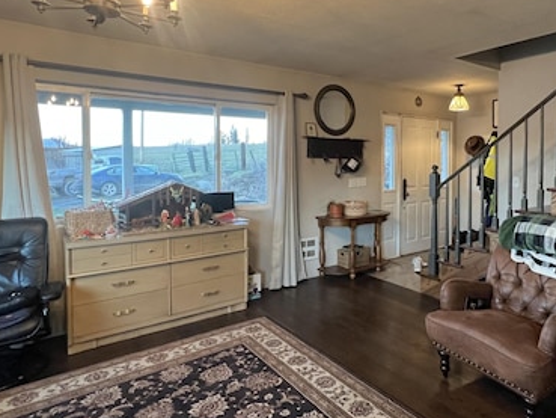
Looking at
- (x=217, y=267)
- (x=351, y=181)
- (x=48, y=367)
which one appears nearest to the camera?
(x=48, y=367)

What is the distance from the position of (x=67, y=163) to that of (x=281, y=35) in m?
2.18

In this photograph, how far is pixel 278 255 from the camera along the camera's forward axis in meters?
4.60

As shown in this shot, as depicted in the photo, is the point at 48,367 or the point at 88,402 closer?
the point at 88,402

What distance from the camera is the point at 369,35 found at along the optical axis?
3097mm

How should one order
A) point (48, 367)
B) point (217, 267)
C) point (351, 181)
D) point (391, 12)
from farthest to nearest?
point (351, 181)
point (217, 267)
point (48, 367)
point (391, 12)

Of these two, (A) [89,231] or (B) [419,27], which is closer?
(B) [419,27]

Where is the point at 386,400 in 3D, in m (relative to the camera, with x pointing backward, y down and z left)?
(-2.38, 1.16, -0.69)

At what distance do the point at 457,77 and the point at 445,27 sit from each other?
2.03 meters

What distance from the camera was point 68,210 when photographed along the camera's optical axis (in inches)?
144

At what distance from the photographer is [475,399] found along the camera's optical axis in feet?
7.61

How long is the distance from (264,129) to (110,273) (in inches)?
86.5

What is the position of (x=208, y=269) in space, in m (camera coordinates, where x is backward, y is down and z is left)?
(-3.89, 0.54, 0.58)

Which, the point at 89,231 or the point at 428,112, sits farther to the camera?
the point at 428,112

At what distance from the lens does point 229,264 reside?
13.1ft

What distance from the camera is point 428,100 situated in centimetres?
565

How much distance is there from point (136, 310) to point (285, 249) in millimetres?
1664

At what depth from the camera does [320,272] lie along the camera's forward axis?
502 cm

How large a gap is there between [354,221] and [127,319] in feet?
8.48

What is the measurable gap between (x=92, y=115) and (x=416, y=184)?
171 inches

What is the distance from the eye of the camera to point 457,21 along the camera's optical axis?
104 inches

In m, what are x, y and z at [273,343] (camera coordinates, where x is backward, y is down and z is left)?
(-3.25, 1.04, -0.02)

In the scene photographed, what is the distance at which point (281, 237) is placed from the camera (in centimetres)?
458
